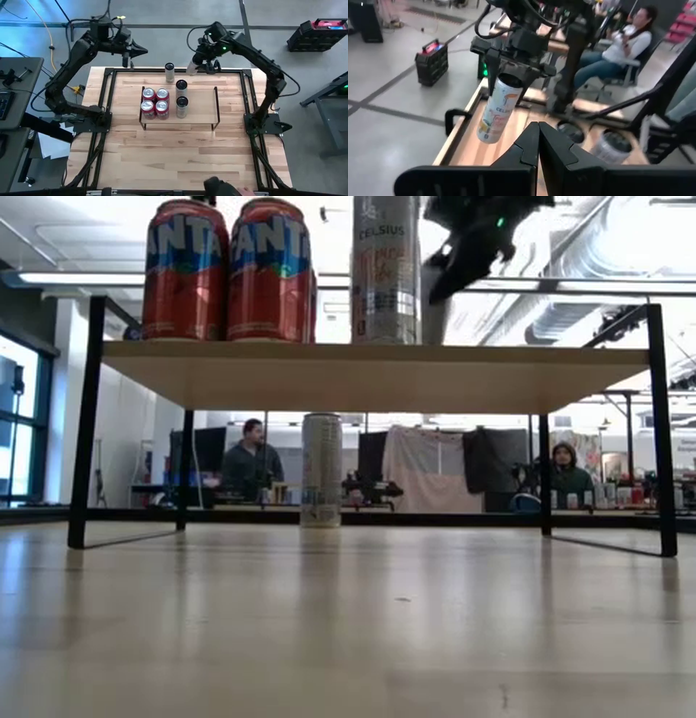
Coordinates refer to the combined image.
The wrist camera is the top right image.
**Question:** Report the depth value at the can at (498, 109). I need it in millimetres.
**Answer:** 353 mm

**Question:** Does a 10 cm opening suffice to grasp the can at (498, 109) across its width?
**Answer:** yes

